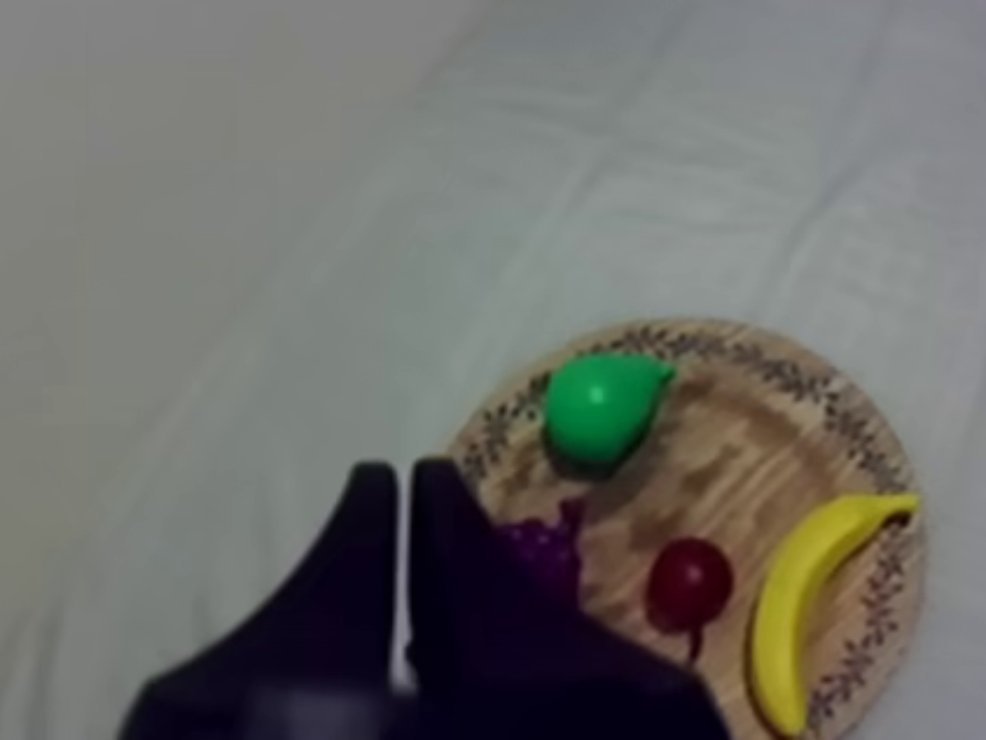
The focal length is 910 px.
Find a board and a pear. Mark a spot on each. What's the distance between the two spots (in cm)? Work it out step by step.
Board: at (807, 447), depth ≈ 52.7 cm
Pear: at (603, 405), depth ≈ 54.1 cm
Offset across the image ≈ 13.9 cm
Depth offset = 54.1 - 52.7 = 1.4 cm
Distance = sqrt(offset across the image^2 + depth offset^2) = sqrt(13.9^2 + 1.4^2) = 14.0 cm
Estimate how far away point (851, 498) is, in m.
0.473
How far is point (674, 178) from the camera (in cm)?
69.1
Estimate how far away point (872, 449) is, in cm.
50.2
